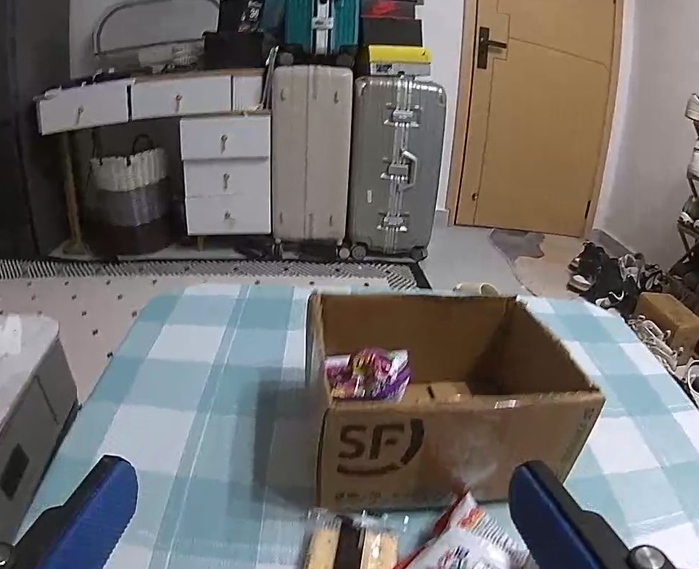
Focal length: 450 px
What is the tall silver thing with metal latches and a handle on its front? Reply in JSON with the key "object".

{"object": "suitcase"}

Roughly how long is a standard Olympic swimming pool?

50 metres

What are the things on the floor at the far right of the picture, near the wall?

They are mostly pairs of shoes.

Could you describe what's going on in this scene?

A gripper is reaching over a table with a checked cloth, where an open carton and some packaged items sit. Behind it is a lived-in room with luggage, a white desk with drawers and a closed door. Shoes are gathered on the floor along the right side.

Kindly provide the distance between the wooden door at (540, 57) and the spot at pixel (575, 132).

Around 1.8 feet.

